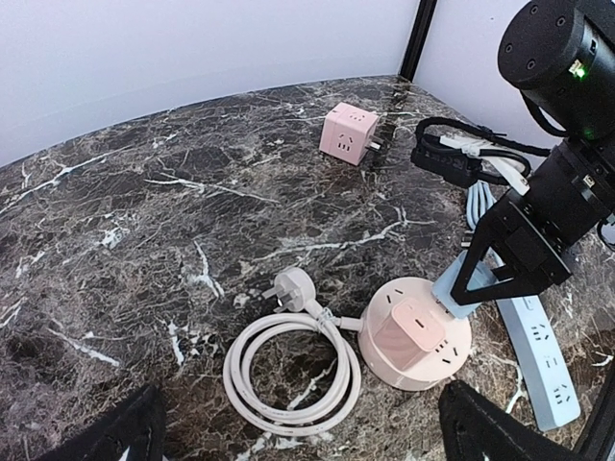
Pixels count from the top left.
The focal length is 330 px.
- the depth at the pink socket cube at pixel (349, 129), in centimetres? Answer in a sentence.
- It's 40.8 cm away.
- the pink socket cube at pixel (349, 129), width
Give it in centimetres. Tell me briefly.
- Best guess: 6.4 cm.
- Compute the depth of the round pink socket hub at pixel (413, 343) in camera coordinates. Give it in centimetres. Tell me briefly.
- Approximately 20.5 cm.
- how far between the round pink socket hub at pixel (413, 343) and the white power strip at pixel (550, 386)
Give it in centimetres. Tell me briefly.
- Around 17.5 cm, point to point.
